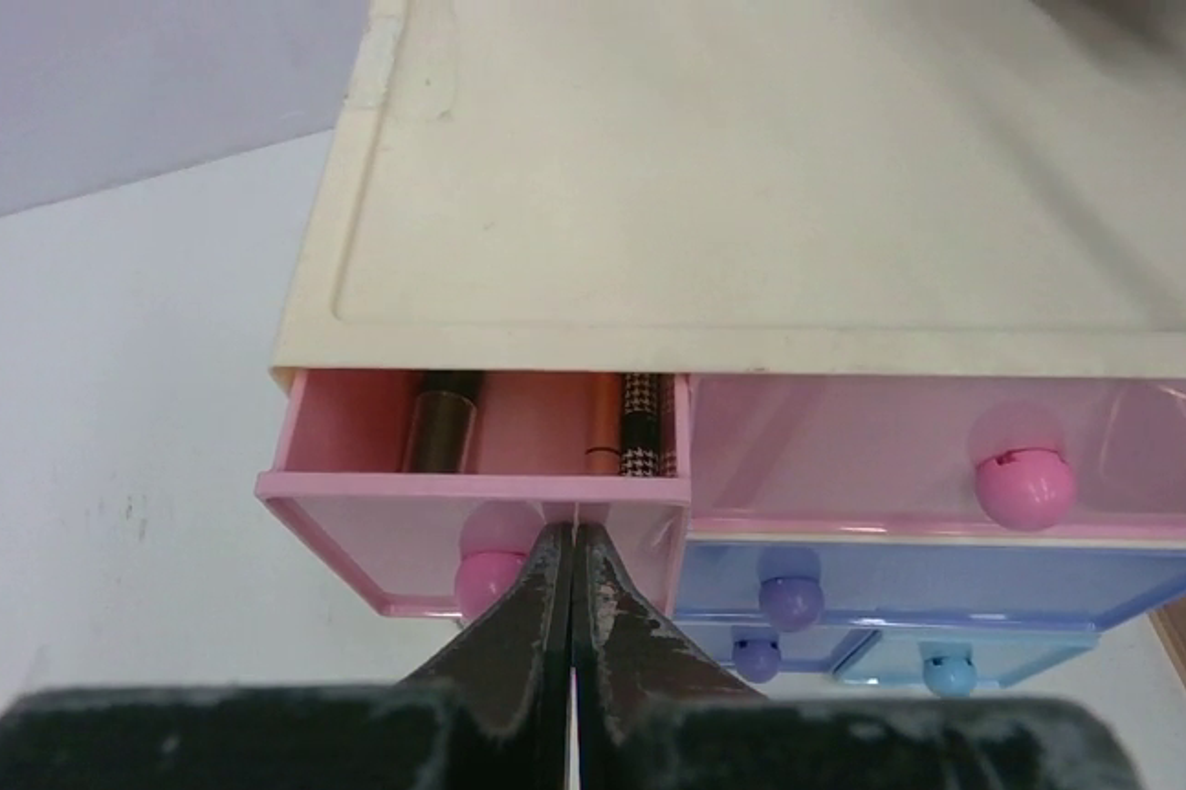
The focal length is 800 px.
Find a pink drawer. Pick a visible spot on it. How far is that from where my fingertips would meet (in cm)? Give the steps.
Where the fingertips would meet: at (576, 542), depth ≈ 14.9 cm
Pink drawer: at (393, 523), depth ≈ 14.3 cm
Forward = object depth - fingertip depth = 14.3 - 14.9 = -0.6 cm
Right of the fingertips ≈ -3.3 cm
Down from the fingertips ≈ -0.4 cm
Distance = √(forward² + right² + down²) = √((-0.6)² + (-3.3)² + (-0.4)²) = 3.4 cm
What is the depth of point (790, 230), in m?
0.156
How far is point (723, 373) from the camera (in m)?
0.140
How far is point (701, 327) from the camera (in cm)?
14.4
